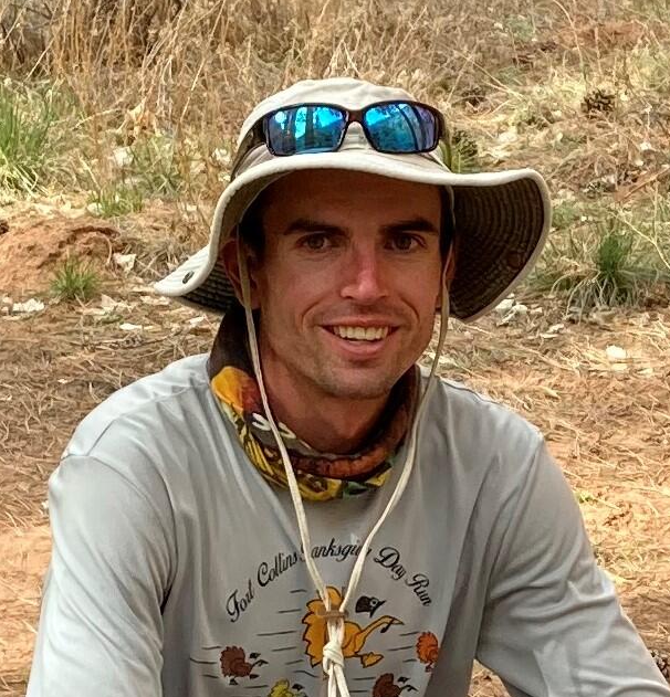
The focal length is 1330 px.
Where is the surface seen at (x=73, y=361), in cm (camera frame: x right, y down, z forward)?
(-94, 5, 481)

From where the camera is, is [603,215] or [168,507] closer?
[168,507]

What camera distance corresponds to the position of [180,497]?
1.80 metres

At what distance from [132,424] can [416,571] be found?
0.48m

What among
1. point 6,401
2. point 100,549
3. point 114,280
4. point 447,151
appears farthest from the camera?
point 114,280

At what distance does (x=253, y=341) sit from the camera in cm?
192

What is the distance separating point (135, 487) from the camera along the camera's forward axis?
1.77 metres

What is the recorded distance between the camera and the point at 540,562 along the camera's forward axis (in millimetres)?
2017

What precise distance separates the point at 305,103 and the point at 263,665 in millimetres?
797

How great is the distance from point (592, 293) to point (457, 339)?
67 centimetres

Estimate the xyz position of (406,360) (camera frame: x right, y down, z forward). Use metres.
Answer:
(0.10, 0.02, 1.90)

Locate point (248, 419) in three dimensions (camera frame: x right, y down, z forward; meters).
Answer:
(-0.12, 0.10, 1.87)

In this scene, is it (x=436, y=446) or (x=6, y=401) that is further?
(x=6, y=401)

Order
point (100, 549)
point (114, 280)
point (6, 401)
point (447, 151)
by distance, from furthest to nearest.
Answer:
point (114, 280) → point (6, 401) → point (447, 151) → point (100, 549)

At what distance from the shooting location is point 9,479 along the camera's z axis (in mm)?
4023

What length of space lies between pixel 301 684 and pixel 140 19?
20.4ft

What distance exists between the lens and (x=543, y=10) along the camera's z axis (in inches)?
388

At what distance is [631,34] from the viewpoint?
8.56 m

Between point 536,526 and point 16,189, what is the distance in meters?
5.12

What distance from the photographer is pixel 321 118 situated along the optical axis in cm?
183

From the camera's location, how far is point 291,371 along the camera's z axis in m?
1.94

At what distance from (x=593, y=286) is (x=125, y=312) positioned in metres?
1.88
